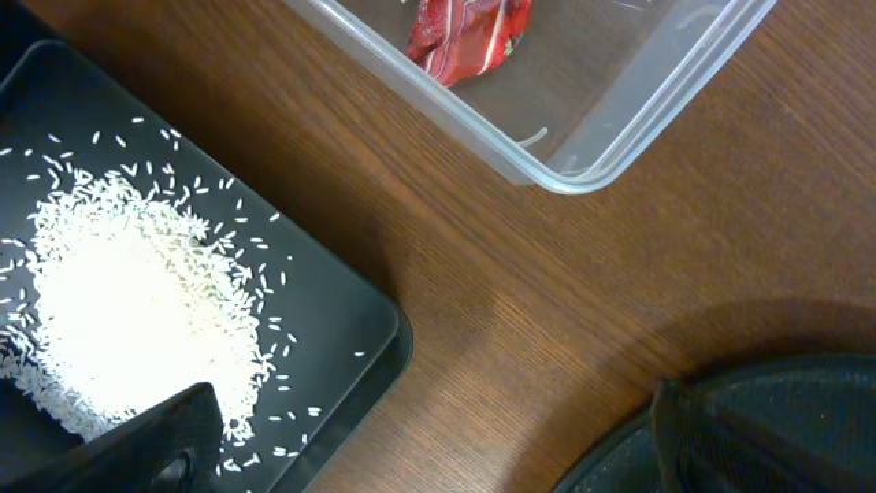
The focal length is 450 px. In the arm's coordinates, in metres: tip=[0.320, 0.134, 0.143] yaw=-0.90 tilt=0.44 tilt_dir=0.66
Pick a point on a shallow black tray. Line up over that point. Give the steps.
Shallow black tray: at (65, 102)
Where the gripper would land: (437, 303)
Offset right in the picture ≈ -0.201 m
Offset up in the picture ≈ 0.107 m
Picture right, in the arm's axes = (cos(yaw), sin(yaw)) = (cos(-0.90), sin(-0.90)) = (0.622, -0.783)
Picture up, in the arm's axes = (-sin(yaw), cos(yaw)) = (0.783, 0.622)
Move = offset right × picture right + offset up × picture up = -0.201 × (0.622, -0.783) + 0.107 × (0.783, 0.622) = (-0.041, 0.224) m
Goal = tip + move = (0.320, 0.134) + (-0.041, 0.224) = (0.279, 0.358) m
Distance to move = √((-0.041)² + 0.224²) = 0.228 m
Already lined up (within 0.02 m)? 0.228 ≥ 0.02, so no
